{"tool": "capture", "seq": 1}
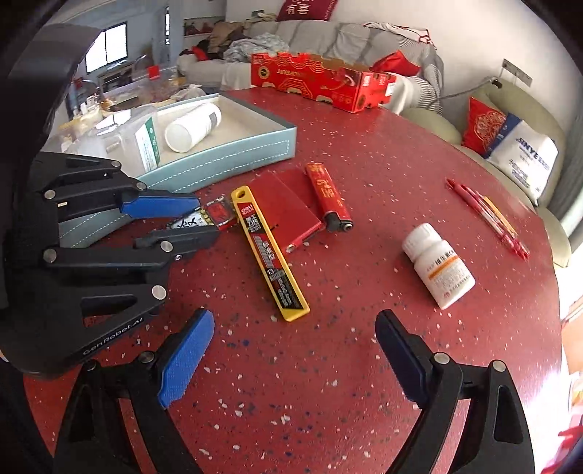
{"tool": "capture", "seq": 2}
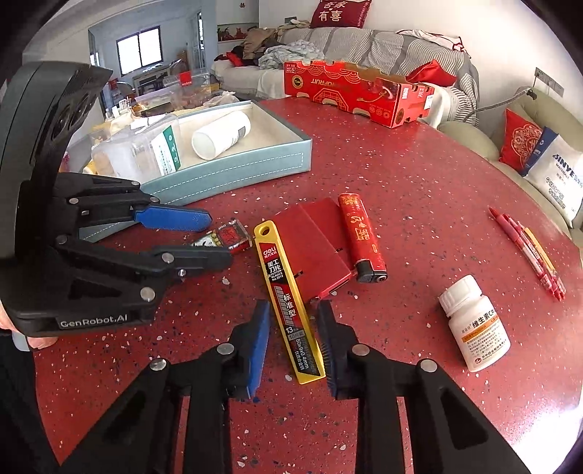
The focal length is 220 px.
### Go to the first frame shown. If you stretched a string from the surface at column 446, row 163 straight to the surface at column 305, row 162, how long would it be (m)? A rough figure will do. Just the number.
0.26

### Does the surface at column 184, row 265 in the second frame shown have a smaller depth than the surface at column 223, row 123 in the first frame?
Yes.

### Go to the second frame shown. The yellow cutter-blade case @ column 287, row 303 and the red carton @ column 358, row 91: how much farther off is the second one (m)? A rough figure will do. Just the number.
0.21

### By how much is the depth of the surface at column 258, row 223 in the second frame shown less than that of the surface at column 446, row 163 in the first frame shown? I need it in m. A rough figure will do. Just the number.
0.12

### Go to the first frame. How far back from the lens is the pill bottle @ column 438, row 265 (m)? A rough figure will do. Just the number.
0.13

